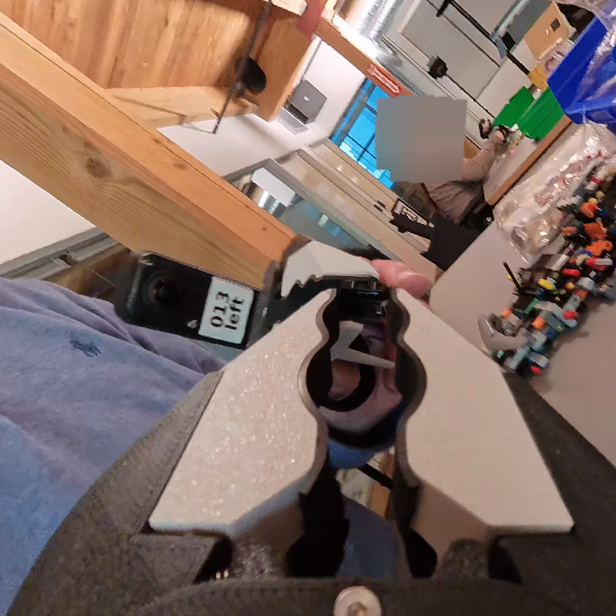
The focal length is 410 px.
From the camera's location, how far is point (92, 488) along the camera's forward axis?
0.238 feet

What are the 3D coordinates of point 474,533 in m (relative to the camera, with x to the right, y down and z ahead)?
(0.026, 0.035, 0.058)

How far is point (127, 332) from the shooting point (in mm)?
451

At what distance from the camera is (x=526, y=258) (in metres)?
0.480

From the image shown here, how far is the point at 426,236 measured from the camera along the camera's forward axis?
90.28 inches

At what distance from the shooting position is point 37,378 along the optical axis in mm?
348

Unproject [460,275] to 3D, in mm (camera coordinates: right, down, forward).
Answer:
(273, -54, 683)

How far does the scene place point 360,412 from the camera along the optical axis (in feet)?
0.924

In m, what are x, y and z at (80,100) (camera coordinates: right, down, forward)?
(-0.406, -0.381, 0.854)

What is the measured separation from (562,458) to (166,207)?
840 millimetres

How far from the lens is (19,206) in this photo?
2.495m

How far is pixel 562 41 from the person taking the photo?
1.846 metres

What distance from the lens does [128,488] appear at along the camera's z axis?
0.234 ft
